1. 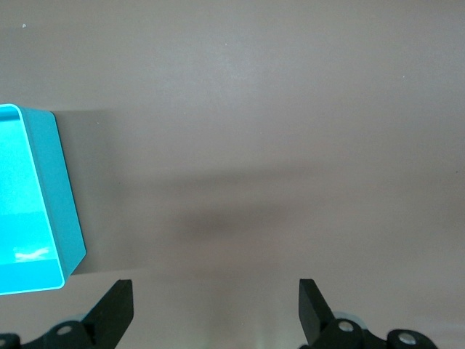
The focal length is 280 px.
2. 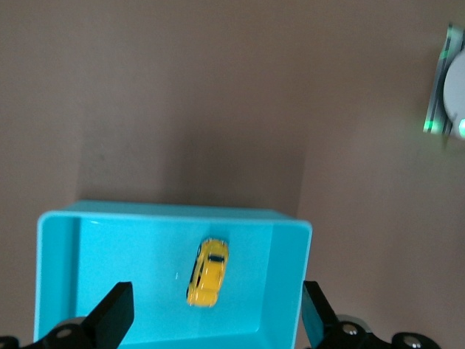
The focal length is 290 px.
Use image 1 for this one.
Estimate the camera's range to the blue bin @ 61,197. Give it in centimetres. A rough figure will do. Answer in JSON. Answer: {"result_cm": 52}
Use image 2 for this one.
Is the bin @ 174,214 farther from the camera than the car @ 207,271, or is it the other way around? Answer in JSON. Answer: {"result": "car"}
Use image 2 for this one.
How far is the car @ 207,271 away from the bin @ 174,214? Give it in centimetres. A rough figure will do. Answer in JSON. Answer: {"result_cm": 12}
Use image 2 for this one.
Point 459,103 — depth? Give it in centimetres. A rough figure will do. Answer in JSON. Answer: {"result_cm": 52}
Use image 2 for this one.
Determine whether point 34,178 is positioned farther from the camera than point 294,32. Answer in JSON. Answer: {"result": false}
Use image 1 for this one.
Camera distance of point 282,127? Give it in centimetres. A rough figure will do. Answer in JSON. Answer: {"result_cm": 55}
